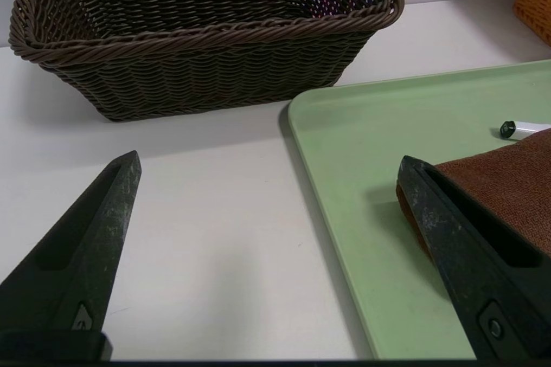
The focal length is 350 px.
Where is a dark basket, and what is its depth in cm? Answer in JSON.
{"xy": [199, 36], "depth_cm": 24.0}
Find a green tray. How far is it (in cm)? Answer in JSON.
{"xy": [372, 102], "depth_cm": 33.9}
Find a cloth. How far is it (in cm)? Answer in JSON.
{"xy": [524, 194], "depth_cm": 20.2}
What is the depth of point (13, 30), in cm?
24.7
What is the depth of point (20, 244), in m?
0.257
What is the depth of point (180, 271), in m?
0.242
